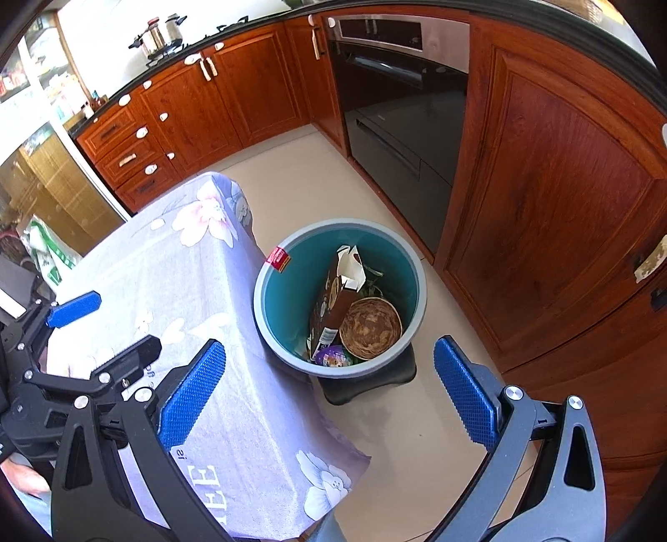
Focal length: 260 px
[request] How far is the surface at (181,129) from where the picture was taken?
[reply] Roughly 1.038 meters from the viewpoint.
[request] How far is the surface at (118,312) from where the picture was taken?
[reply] Roughly 0.319 meters from the viewpoint.
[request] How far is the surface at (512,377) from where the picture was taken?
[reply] Roughly 0.464 meters from the viewpoint.
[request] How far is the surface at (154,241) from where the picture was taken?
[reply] Roughly 0.389 meters from the viewpoint.
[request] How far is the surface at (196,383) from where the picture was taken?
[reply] Roughly 0.081 meters from the viewpoint.
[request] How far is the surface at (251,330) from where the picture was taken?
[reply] Roughly 0.308 meters from the viewpoint.
